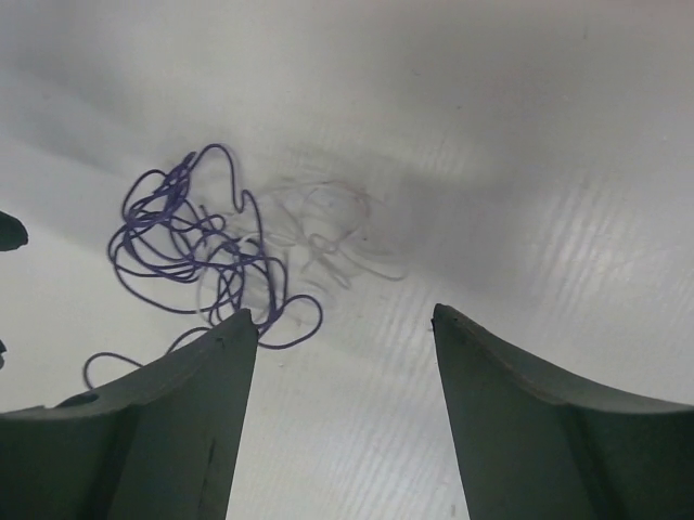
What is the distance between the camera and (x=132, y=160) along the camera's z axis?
235mm

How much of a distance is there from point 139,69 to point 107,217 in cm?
8.6

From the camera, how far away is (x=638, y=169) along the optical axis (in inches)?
6.40

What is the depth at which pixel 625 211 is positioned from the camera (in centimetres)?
16.7

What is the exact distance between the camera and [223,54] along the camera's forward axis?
20.5 cm

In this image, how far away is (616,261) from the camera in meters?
0.172

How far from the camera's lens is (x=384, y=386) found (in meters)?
0.218

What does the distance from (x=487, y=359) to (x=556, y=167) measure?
0.366 feet

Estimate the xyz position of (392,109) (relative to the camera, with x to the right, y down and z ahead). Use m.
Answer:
(0.019, -0.069, 0.186)

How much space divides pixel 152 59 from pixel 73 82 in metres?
0.057

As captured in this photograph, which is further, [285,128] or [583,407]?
[285,128]

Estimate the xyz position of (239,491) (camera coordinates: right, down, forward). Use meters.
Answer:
(-0.069, 0.143, 0.265)

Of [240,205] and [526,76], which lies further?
[240,205]

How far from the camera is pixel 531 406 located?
0.071m

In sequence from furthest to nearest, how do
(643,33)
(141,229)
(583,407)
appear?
(141,229) → (643,33) → (583,407)

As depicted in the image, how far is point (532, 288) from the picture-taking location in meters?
0.185

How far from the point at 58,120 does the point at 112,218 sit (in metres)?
0.065

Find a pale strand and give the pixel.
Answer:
[337, 232]
